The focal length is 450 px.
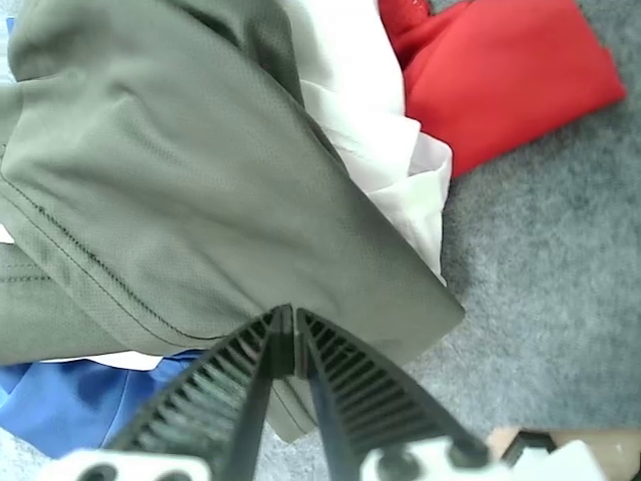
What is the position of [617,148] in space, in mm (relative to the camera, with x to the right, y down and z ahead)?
(127, -40, 193)

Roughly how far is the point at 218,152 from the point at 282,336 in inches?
2.93

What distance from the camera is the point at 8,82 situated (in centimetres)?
27.3

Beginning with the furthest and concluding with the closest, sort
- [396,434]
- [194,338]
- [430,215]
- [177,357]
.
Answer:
1. [177,357]
2. [194,338]
3. [430,215]
4. [396,434]

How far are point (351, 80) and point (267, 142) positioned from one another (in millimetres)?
45

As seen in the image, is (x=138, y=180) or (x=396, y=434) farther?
(x=138, y=180)

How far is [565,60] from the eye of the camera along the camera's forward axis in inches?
7.00

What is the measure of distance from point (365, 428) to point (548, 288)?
15.6 centimetres

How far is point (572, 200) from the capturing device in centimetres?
20.0

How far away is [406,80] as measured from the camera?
0.601ft

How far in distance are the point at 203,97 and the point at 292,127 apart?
35mm

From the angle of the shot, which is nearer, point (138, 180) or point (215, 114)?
point (215, 114)

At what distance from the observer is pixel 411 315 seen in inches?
7.29

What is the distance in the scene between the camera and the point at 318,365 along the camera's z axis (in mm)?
103

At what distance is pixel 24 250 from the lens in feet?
0.653

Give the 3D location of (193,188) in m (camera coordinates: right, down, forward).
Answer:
(-0.047, -0.020, 0.169)

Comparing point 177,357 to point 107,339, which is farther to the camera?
point 177,357

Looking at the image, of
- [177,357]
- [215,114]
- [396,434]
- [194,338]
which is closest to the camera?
[396,434]

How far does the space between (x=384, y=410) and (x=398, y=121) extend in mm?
113

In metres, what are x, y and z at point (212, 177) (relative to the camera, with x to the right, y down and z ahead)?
(-0.039, -0.023, 0.165)

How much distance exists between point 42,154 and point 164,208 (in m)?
0.064

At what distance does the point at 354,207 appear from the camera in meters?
0.159

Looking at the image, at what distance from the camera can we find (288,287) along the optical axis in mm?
185
